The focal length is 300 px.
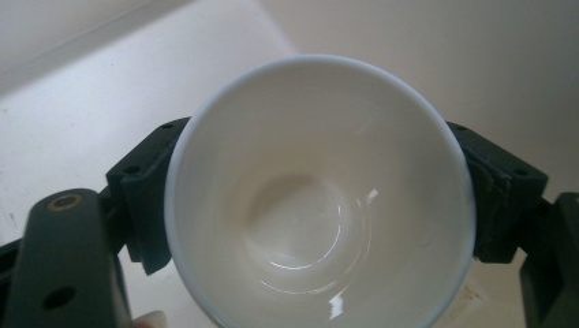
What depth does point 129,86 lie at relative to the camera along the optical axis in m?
0.187

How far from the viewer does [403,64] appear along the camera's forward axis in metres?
0.198

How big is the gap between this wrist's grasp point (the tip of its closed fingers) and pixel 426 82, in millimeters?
132

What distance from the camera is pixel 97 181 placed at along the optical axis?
0.170 metres

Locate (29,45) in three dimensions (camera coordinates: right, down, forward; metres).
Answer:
(-0.161, -0.073, 0.183)

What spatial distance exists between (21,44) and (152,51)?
0.075 m

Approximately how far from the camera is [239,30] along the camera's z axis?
0.657ft

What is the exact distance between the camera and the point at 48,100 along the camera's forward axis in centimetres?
18.1

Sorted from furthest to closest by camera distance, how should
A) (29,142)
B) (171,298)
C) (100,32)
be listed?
1. (100,32)
2. (29,142)
3. (171,298)

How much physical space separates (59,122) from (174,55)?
80mm

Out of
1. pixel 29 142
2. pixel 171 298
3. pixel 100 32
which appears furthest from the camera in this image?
pixel 100 32

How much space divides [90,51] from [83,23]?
1.8cm

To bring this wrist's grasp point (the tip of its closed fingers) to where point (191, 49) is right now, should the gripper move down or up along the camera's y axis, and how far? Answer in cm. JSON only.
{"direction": "up", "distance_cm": 7.1}

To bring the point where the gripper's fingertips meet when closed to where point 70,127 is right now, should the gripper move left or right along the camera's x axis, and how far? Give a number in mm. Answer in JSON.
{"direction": "left", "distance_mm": 137}

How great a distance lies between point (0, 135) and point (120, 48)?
0.086 m

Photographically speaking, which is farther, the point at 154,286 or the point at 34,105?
the point at 34,105

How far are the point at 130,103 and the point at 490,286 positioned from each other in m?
0.231

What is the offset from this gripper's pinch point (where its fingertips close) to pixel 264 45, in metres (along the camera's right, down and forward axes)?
(-0.022, -0.074, 0.090)

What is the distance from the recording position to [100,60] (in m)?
0.190

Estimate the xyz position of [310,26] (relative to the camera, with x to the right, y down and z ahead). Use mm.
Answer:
(15, -95, 204)

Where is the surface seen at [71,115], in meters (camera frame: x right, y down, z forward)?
(-0.133, -0.030, 0.180)

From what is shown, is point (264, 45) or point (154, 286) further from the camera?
point (264, 45)

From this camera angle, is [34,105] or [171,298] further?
[34,105]

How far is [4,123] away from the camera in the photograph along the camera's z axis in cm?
17.6

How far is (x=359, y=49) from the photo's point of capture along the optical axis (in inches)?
7.89

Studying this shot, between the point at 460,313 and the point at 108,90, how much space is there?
24.2 centimetres

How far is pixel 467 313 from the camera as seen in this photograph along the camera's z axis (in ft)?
0.508
